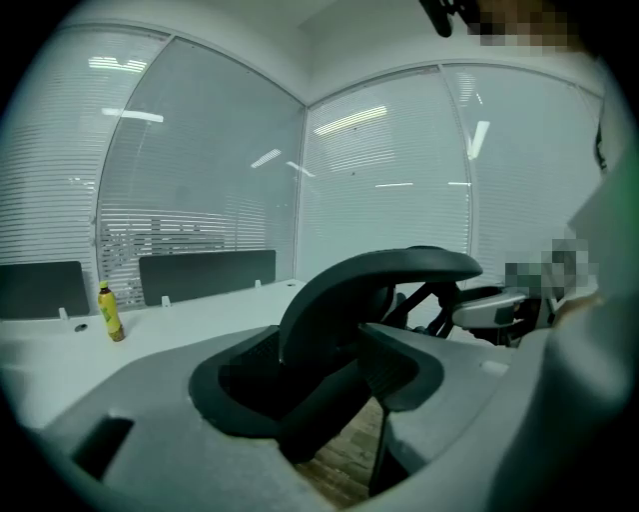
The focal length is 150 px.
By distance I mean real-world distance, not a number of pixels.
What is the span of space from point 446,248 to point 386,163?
1.920 feet

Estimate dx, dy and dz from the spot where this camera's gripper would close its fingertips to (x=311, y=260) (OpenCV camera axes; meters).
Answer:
(-0.080, 0.006, 1.024)

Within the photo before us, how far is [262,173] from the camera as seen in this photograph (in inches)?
35.87

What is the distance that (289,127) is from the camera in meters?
1.01

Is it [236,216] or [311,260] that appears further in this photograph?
[311,260]

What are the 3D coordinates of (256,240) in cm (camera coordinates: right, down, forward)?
(-42.3, -8.0, 94.3)

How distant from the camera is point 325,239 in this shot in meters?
1.05

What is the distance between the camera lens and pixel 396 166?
0.75 meters

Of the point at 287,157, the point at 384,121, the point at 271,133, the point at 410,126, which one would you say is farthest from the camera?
the point at 287,157

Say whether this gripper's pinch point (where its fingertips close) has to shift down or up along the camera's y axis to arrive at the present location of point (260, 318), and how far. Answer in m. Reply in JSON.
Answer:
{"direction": "down", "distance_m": 0.231}

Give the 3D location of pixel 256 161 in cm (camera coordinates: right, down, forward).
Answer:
(-42.4, -60.1, 86.0)

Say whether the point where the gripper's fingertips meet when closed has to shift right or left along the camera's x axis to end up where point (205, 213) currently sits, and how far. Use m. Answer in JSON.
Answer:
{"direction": "left", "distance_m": 0.619}

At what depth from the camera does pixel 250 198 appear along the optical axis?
87.4 centimetres

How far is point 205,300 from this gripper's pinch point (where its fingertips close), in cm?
84.8

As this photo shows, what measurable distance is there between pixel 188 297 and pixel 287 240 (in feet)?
2.50

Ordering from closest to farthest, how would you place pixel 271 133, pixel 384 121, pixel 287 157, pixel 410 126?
pixel 410 126
pixel 384 121
pixel 271 133
pixel 287 157

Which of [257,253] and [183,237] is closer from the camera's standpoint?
[183,237]

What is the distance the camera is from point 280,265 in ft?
3.69

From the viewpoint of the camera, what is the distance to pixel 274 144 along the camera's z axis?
3.088 feet

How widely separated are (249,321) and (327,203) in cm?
86.1

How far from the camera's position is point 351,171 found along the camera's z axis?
91.1 cm

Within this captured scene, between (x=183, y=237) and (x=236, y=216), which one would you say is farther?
(x=236, y=216)

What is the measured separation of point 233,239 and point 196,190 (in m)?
0.34

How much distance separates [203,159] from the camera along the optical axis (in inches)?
23.83

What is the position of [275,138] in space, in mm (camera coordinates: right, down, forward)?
(-336, -848, 936)

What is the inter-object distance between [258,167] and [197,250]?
63.9 cm

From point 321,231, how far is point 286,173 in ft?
1.76
